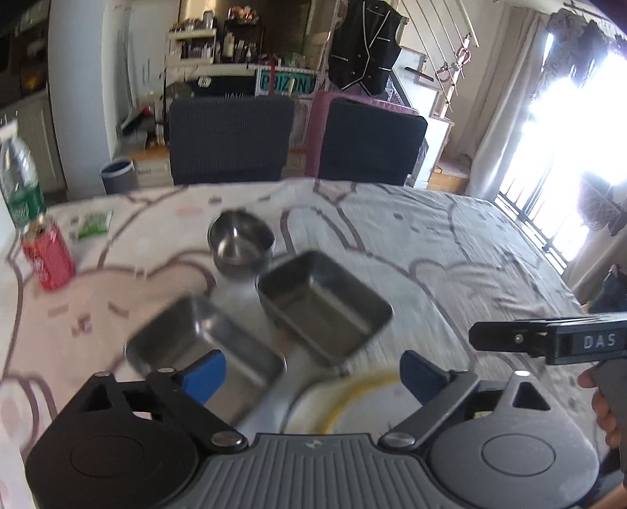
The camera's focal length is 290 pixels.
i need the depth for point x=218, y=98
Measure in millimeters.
702

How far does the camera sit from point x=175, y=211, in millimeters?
453

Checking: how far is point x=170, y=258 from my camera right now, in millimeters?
380

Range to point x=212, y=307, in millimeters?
288

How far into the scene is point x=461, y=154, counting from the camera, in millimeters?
2717

